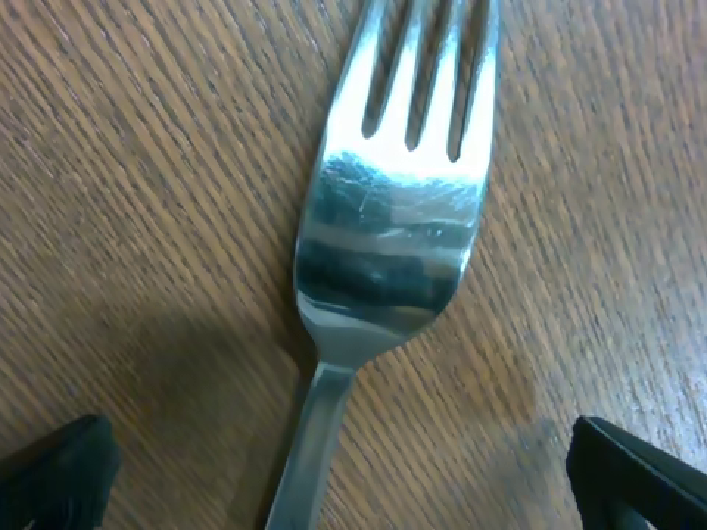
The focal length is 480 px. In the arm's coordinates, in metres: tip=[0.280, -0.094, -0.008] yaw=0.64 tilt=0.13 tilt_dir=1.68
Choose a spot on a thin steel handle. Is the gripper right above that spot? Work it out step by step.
Thin steel handle: pixel (298, 501)
Where the gripper would land: (332, 424)
Offset right in the image ≈ -0.008 m
Offset up in the image ≈ -0.019 m
Image right, in the arm's axes = (cos(yaw), sin(yaw)) = (cos(0.64), sin(0.64)) = (0.802, 0.597)
Image up, in the arm's axes = (-sin(yaw), cos(yaw)) = (-0.597, 0.802)
Move = offset right × image right + offset up × image up = -0.008 × (0.802, 0.597) + (-0.019) × (-0.597, 0.802) = (0.005, -0.020) m
New position = tip + move = (0.280, -0.094) + (0.005, -0.020) = (0.285, -0.114) m
Length of the move = √(0.005² + (-0.020)²) = 0.021 m
Lined up (within 0.02 m)? 0.021 ≥ 0.02, so no
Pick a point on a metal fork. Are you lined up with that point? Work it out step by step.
Metal fork: pixel (389, 223)
Where the gripper would land: (332, 424)
Offset right in the image ≈ 0.008 m
Offset up in the image ≈ 0.045 m
Image right, in the arm's axes = (cos(yaw), sin(yaw)) = (cos(0.64), sin(0.64)) = (0.802, 0.597)
Image up, in the arm's axes = (-sin(yaw), cos(yaw)) = (-0.597, 0.802)
Move = offset right × image right + offset up × image up = 0.008 × (0.802, 0.597) + 0.045 × (-0.597, 0.802) = (-0.020, 0.041) m
New position = tip + move = (0.280, -0.094) + (-0.020, 0.041) = (0.260, -0.053) m
Length of the move = √((-0.020)² + 0.041²) = 0.046 m
Lined up (within 0.02 m)? 0.046 ≥ 0.02, so no
